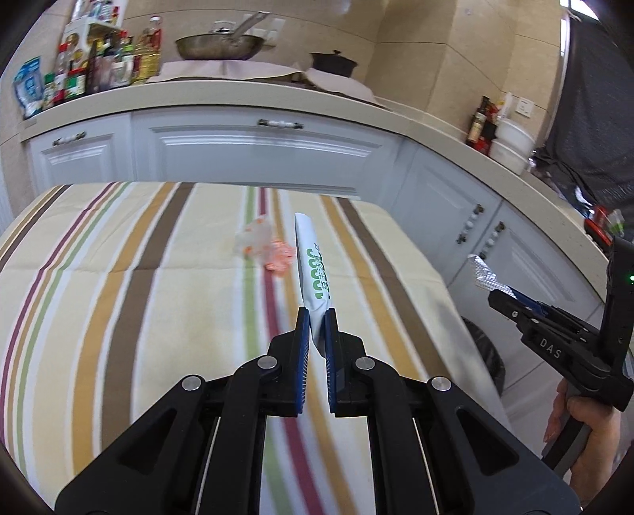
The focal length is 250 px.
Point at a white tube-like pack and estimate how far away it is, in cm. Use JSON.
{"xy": [313, 281], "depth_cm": 13.7}
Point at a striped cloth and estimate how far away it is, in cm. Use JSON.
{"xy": [126, 288], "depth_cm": 19.0}
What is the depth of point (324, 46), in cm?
84.4
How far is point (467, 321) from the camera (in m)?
0.524
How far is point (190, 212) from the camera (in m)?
0.313
